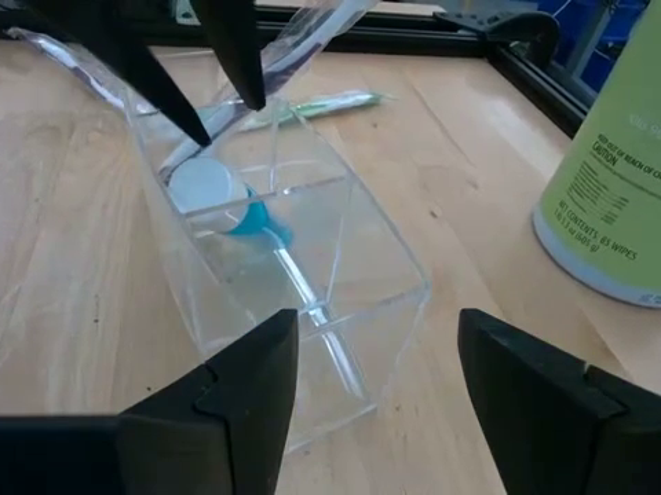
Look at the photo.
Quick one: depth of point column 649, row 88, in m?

0.195 metres.

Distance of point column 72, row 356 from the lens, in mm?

186 millimetres.

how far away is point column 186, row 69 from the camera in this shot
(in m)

0.389 metres.

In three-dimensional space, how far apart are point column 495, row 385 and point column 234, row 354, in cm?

5.0 centimetres.

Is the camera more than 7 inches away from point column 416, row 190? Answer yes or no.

Yes.

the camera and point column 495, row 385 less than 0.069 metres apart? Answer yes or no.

No.

